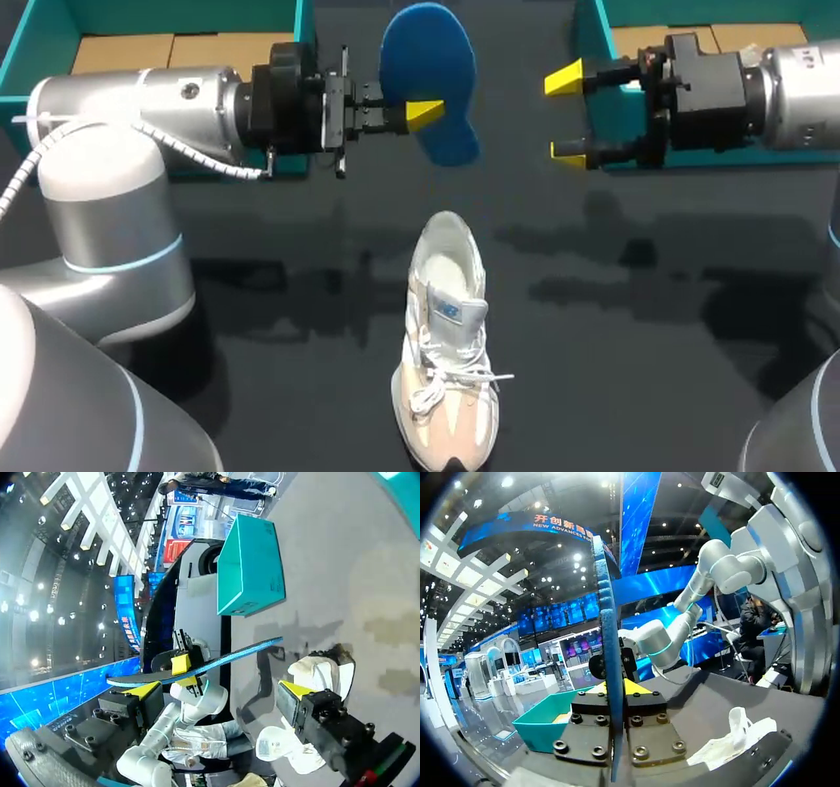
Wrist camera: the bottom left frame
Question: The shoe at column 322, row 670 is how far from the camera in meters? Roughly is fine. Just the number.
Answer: 0.2

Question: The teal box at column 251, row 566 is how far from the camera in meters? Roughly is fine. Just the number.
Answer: 0.4

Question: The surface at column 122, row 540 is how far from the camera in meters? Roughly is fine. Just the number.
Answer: 5.4

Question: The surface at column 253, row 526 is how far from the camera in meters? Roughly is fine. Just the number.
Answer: 0.4

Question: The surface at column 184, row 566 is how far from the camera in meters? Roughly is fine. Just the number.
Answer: 2.7

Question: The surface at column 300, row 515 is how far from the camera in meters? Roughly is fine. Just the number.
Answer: 0.3

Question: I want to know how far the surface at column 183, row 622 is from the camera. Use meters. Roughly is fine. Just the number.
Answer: 2.6

